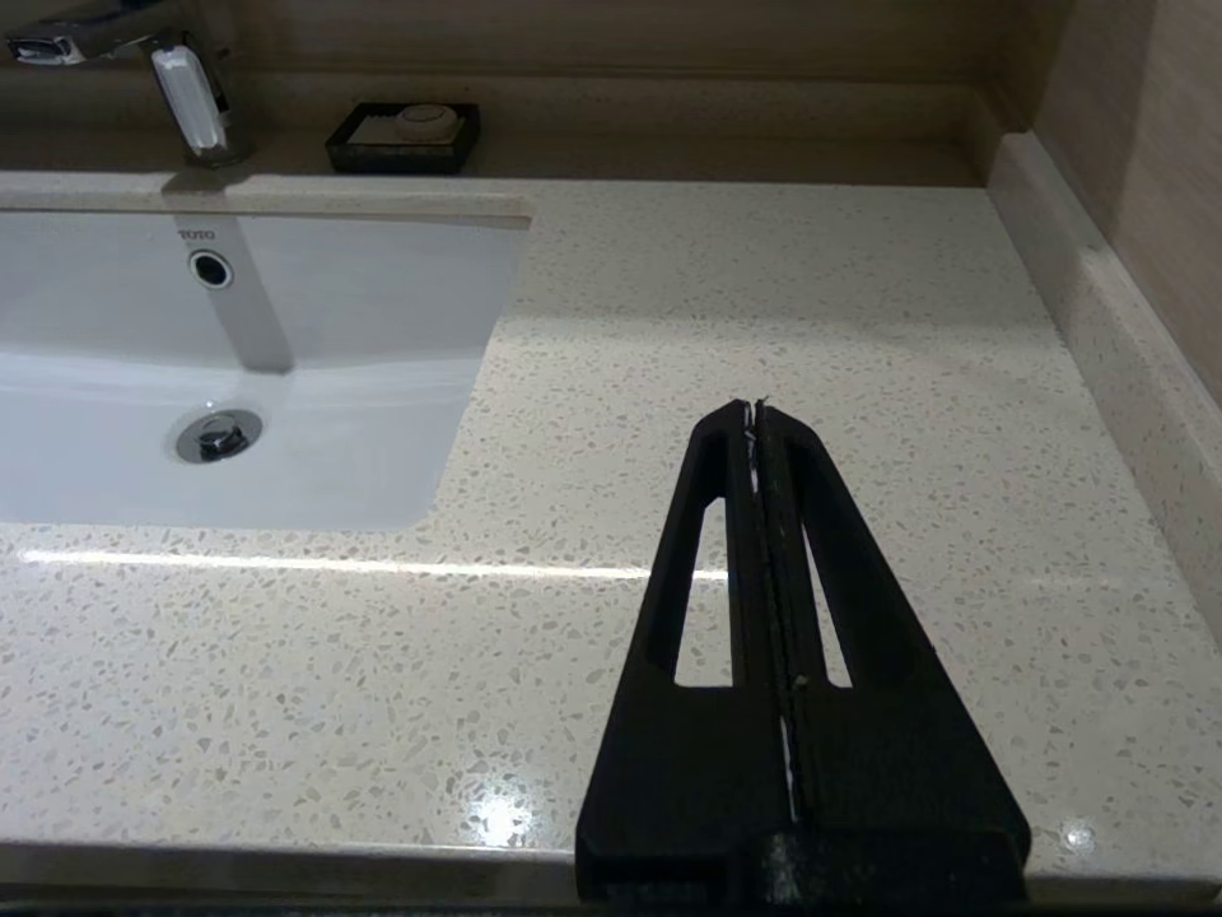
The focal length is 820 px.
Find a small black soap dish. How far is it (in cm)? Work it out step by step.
Pixel: (402, 138)
Opposite edges: (329, 138), (477, 138)
Size in the image = 477 − 329 = 148 px
True size ≈ 10.8 cm
Depth = focal length × true size ÷ size in the image = 820 × 10.8 ÷ 148 = 59.8 cm
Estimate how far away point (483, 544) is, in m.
0.336
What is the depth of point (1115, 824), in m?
0.260
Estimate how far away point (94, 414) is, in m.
0.616
